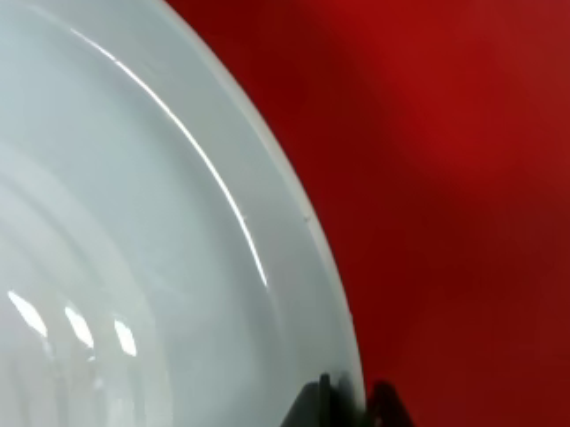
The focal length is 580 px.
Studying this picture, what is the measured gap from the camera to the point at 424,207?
105 mm

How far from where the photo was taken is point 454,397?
109 millimetres

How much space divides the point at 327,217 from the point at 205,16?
1.65 inches

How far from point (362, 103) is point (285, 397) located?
0.212 feet

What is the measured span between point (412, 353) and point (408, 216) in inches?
1.05

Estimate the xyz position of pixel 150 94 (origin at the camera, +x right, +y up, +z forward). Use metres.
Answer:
(-0.025, 0.023, 0.114)

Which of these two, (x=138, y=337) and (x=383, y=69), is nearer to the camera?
(x=383, y=69)

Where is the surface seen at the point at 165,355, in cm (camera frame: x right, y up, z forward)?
(-2.4, -3.0, 12.3)

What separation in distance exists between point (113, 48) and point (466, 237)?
0.077m

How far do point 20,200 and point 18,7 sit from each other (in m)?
0.038

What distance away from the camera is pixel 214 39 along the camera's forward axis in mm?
104

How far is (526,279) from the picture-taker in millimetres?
105

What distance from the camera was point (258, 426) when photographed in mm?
126

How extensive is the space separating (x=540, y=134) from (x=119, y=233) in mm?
85

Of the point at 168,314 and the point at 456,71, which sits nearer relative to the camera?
the point at 456,71

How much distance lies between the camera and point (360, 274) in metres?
0.107

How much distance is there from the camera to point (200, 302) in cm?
12.0

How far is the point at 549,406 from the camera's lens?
108 mm

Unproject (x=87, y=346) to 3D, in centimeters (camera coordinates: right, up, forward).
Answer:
(-4.0, -2.7, 12.4)

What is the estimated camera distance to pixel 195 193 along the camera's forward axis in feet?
0.382
